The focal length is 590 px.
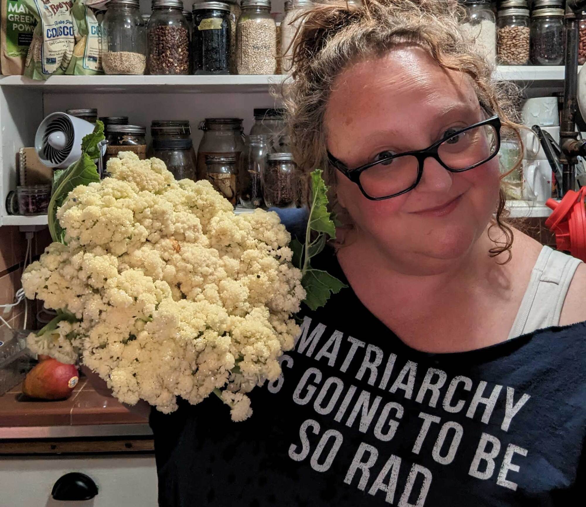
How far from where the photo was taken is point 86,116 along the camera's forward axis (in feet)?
5.15

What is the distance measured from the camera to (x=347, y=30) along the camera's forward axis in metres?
0.79

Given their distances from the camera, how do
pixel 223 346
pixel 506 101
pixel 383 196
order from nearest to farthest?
pixel 223 346, pixel 383 196, pixel 506 101

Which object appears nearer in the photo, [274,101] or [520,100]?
[520,100]

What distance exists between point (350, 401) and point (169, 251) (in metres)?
0.32

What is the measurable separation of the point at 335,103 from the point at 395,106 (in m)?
0.10

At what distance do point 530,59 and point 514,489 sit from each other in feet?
4.04

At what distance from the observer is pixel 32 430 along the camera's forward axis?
1340 mm

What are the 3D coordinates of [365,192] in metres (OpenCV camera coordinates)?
(0.09, -0.08, 0.74)

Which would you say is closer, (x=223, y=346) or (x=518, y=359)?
(x=223, y=346)

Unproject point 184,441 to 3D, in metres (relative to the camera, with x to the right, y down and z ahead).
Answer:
(-0.15, 0.25, 0.80)

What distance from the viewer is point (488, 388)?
74 centimetres

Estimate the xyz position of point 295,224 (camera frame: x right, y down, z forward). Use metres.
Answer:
(0.00, -0.05, 0.93)

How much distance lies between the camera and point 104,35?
153 cm

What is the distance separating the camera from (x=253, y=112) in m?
1.79

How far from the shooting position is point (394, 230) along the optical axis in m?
0.74

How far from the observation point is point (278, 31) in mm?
1534

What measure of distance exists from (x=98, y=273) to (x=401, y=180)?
0.37 m

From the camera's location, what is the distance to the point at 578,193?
1044 mm

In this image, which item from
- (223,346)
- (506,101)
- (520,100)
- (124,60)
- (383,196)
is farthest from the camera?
(124,60)

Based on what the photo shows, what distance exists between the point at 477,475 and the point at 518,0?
1.28 m

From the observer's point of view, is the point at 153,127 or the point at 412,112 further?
the point at 153,127

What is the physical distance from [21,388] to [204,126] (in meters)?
0.83
